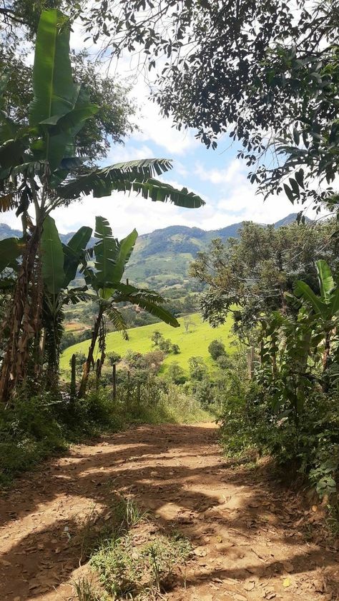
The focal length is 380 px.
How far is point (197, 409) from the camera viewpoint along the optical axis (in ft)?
50.4

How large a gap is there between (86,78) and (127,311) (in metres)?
69.9

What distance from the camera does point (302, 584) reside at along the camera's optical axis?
2.53 m

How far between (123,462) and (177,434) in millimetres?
3272

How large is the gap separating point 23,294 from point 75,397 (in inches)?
104

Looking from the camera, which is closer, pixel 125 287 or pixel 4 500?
pixel 4 500

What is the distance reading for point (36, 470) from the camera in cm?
495

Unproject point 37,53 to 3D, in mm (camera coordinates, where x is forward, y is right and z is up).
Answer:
(6086, -2128, 3996)

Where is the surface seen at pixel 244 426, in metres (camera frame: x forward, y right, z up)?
(5.18, 1.03, -1.73)

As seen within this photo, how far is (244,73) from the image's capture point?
5.12 metres

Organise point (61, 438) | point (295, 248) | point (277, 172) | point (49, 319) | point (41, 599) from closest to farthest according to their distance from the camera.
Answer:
1. point (41, 599)
2. point (277, 172)
3. point (61, 438)
4. point (49, 319)
5. point (295, 248)

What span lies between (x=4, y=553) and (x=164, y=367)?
154 feet

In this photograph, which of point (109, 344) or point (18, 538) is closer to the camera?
point (18, 538)

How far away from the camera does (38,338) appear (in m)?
7.14

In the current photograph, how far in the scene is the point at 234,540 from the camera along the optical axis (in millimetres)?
2984

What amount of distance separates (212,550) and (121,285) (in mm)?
6638

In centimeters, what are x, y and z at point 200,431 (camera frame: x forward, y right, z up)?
(959, 79, -333)

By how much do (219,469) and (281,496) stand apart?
1326 millimetres

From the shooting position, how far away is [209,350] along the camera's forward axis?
4844 centimetres

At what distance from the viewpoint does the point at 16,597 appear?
2521 millimetres

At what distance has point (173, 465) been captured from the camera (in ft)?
17.1

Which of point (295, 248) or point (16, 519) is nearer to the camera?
point (16, 519)

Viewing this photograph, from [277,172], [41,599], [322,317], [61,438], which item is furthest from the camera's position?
[61,438]
